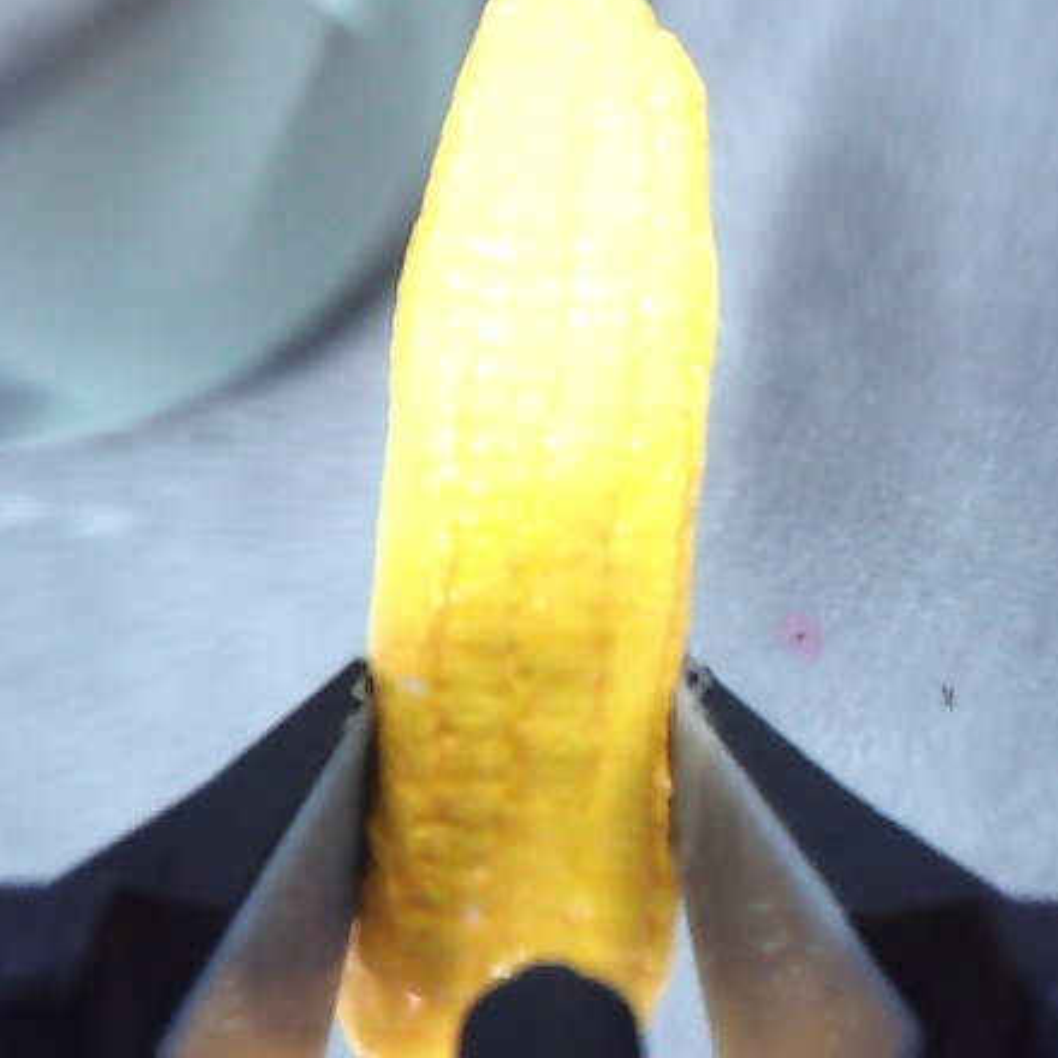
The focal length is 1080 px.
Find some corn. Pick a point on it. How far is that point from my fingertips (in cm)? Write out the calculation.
Where the fingertips would meet: pixel (535, 686), depth: about 13.4 cm
Corn: pixel (556, 287), depth: about 11.2 cm
Forward = object depth - fingertip depth = 11.2 - 13.4 = -2.2 cm
Right of the fingertips: about 0.2 cm
Down from the fingertips: about -4.6 cm
Total distance = sqrt(forward^2 + right^2 + down^2) = sqrt((-2.2)^2 + 0.2^2 + (-4.6)^2) = 5.1 cm
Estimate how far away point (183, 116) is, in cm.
17.9
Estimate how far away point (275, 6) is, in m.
0.177
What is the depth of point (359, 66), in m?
0.209
